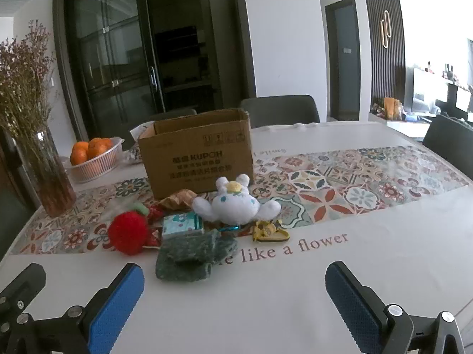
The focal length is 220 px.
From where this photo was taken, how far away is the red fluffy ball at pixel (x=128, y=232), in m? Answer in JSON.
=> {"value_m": 0.328}
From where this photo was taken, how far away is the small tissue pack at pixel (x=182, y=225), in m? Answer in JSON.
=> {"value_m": 0.364}
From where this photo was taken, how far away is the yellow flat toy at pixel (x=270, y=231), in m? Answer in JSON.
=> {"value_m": 0.339}
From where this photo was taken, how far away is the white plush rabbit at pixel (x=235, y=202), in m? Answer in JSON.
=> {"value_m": 0.360}
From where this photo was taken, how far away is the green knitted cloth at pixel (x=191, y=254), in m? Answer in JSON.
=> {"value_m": 0.294}
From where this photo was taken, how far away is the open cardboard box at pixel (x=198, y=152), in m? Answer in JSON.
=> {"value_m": 0.431}
